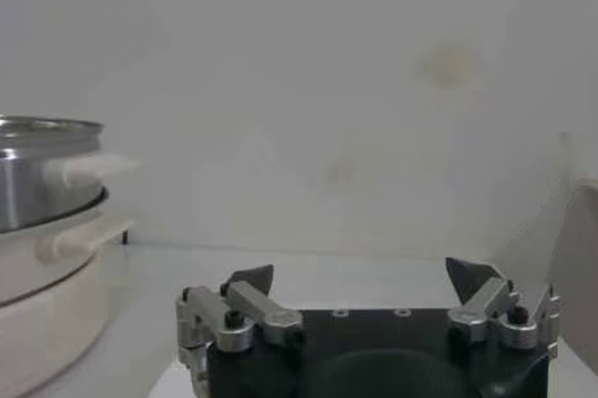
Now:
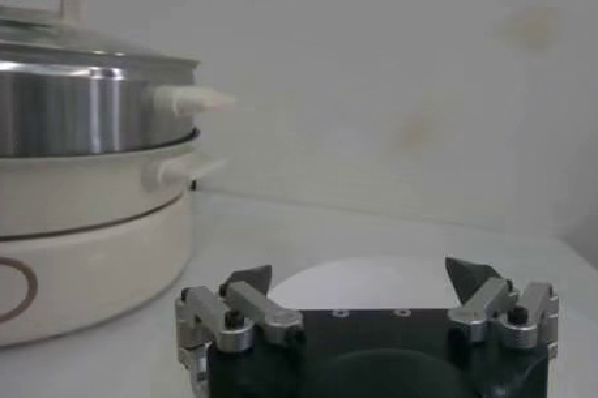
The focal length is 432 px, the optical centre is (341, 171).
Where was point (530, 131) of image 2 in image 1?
[450, 163]
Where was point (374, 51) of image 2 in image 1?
[296, 97]
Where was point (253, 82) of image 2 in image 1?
[181, 134]
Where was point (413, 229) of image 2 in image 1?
[346, 266]
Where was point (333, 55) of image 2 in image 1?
[257, 103]
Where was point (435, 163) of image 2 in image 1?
[364, 200]
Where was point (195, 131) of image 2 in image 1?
[103, 193]
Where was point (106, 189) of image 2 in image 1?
[2, 269]
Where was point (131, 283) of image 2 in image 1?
[37, 359]
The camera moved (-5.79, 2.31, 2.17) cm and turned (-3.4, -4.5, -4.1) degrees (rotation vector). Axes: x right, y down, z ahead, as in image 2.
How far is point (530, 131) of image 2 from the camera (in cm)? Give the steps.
In image 1: (450, 163)
Lens distortion: small
Corrected for the turn = (450, 163) rotated by (3.4, 4.5, 4.1) degrees = (488, 146)
Parallax in x = 488 - 530 = -42 px
Pixels from centre = 488 - 341 = 147 px
Depth = (focal length * move right - pixels from centre * move ahead) / parallax = (432 * (-5.79) - 147 * 2.17) / (-42) = (-2501.28 - 318.99) / (-42) = -2820.27 / (-42) = 67.1 cm
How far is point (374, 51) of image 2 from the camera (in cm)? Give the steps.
In image 1: (296, 97)
Lens distortion: small
Corrected for the turn = (296, 97) rotated by (3.4, 4.5, 4.1) degrees = (336, 69)
Parallax in x = 336 - 374 = -38 px
Pixels from centre = 336 - 341 = -5 px
Depth = (focal length * move right - pixels from centre * move ahead) / parallax = (432 * (-5.79) - (-5) * 2.17) / (-38) = (-2501.28 - (-10.85)) / (-38) = -2490.43 / (-38) = 65.5 cm
